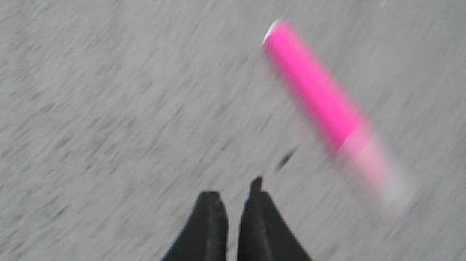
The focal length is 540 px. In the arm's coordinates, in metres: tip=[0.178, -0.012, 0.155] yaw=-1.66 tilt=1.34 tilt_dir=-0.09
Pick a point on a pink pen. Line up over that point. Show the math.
Pink pen: at (341, 122)
Going straight down, the gripper lands: below the image
Error right in the image: about 0.051 m
Error up in the image: about 0.110 m
Image right, in the arm's axes = (cos(yaw), sin(yaw)) = (cos(-1.66), sin(-1.66)) = (-0.089, -0.996)
Image up, in the arm's axes = (-sin(yaw), cos(yaw)) = (0.996, -0.089)
Move = error right * image right + error up * image up = 0.051 * (-0.089, -0.996) + 0.110 * (0.996, -0.089) = (0.105, -0.061) m
Target = tip + move = (0.178, -0.012) + (0.105, -0.061) = (0.283, -0.073) m
Length of the move = sqrt(0.105^2 + (-0.061)^2) = 0.121 m
Already lined up (within 0.02 m)? 0.121 >= 0.02, so no
